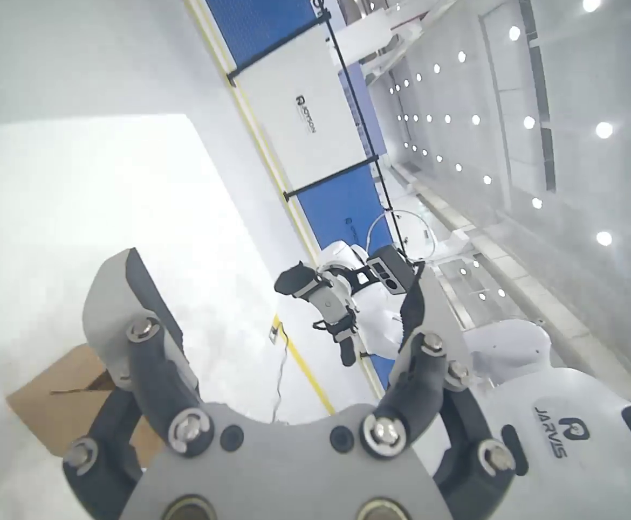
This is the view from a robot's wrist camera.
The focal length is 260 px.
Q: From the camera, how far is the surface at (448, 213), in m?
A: 6.77 m, roughly.
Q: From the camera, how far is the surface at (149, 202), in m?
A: 0.42 m, roughly.
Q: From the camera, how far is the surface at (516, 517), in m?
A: 0.30 m, roughly.
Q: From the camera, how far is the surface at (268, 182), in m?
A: 2.85 m, roughly.
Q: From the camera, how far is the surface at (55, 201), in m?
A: 0.27 m, roughly.
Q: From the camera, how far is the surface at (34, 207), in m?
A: 0.25 m, roughly.
